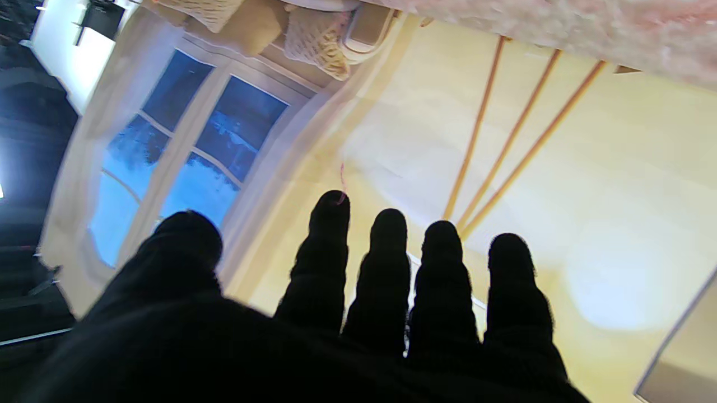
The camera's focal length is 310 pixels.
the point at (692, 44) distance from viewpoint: 0.323 m
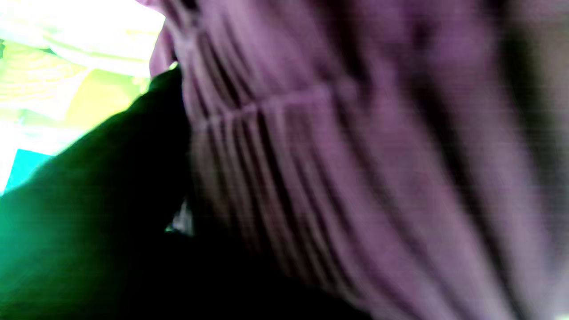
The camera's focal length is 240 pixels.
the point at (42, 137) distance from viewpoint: 0.585 m
